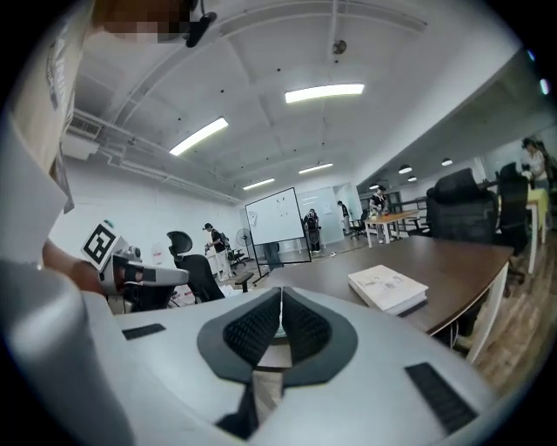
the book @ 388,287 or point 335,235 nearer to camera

book @ 388,287

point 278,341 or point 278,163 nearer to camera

point 278,341

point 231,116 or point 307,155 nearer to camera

point 231,116

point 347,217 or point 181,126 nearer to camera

point 181,126

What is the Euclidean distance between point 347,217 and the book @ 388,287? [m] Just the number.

5.14

